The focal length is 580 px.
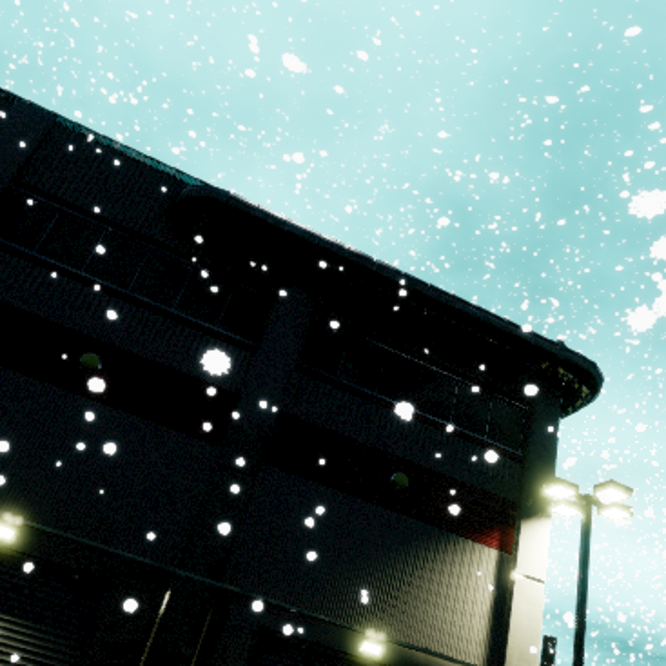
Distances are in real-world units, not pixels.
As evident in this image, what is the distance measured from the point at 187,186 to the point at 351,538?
32.4ft

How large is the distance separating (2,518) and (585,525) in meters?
13.7

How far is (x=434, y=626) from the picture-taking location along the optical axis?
42.1ft

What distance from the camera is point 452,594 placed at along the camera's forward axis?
43.9 feet

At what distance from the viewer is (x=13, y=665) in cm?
1026

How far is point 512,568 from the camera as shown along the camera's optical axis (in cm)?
1412

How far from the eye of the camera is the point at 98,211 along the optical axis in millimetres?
14833

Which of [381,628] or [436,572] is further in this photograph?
[436,572]

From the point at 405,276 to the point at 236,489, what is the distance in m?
9.40

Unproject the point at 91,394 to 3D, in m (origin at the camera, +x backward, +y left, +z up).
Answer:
(-13.12, 5.44, -1.50)

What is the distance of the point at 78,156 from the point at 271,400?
828 centimetres

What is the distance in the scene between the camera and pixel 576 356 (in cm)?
1683

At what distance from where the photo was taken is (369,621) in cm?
1243

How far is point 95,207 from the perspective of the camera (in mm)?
14807

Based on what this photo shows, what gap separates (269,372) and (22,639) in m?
7.78

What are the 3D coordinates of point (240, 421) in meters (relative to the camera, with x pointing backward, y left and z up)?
(-13.70, 2.19, -2.22)

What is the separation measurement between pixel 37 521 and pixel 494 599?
35.3ft

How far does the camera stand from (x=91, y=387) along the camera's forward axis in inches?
218

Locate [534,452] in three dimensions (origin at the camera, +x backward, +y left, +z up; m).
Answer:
(-16.07, -5.74, -3.50)
